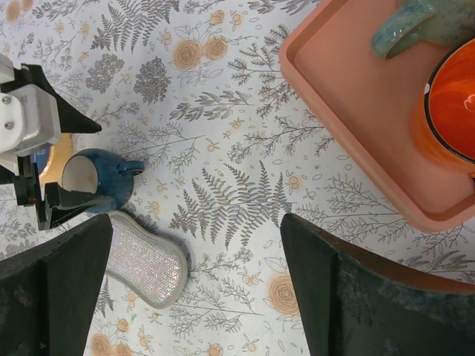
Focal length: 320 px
Suppose a caption reads 'the teal mug located at 447,22 appears on the right side of the blue mug located at 99,173'. Is the caption in error? no
If a gradient fades the image to black at its bottom edge, which of the orange mug located at 459,122 or the teal mug located at 447,22 would be dimmed more? the orange mug
If a reach ended at the blue mug located at 99,173 instead of the orange mug located at 459,122, which way must the arm go to fix it, right or left? right
If y increases upward from the bottom of the image, is the y of the teal mug located at 447,22 minus the y of the orange mug located at 459,122 negative or positive? positive
If the only one of the blue mug located at 99,173 and the teal mug located at 447,22 left unmoved is the one nearest the lens, is the teal mug located at 447,22 left unmoved? yes
If an editor dragged the two together until they overlapped, respecting occlusion by depth, which of the blue mug located at 99,173 or the teal mug located at 447,22 would get covered? the blue mug
